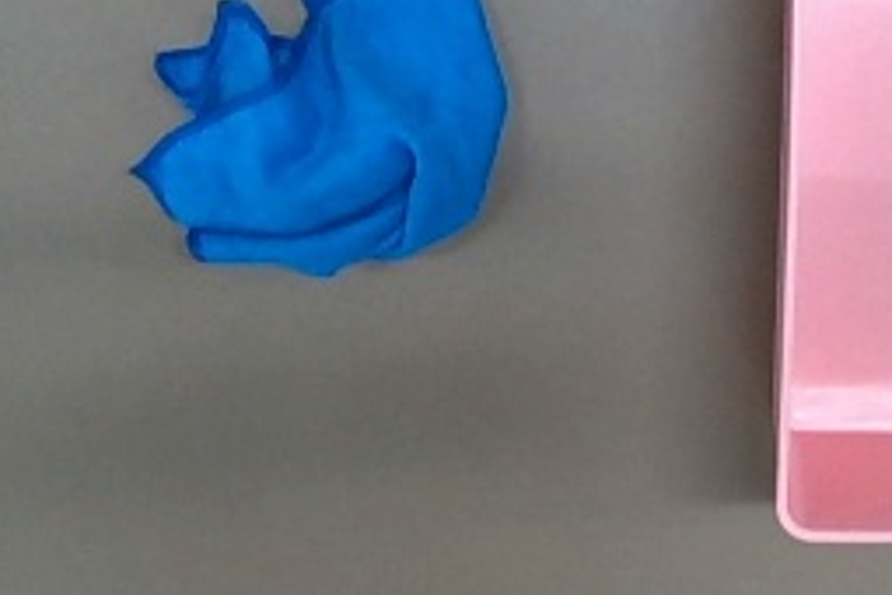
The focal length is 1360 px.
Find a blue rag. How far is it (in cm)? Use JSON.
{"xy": [337, 145], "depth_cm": 56.0}
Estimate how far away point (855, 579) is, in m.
0.632
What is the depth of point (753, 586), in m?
0.634
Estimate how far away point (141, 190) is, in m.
0.613
